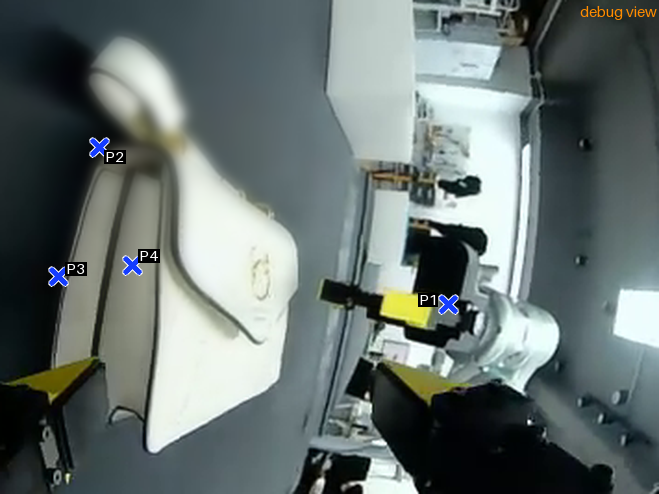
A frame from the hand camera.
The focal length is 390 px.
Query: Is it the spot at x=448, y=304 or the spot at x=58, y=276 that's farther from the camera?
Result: spot at x=448, y=304
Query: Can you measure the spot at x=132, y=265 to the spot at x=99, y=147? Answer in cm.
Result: 6.6
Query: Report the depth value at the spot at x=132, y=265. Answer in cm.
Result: 14.7
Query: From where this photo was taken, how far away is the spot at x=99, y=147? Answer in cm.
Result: 16.1
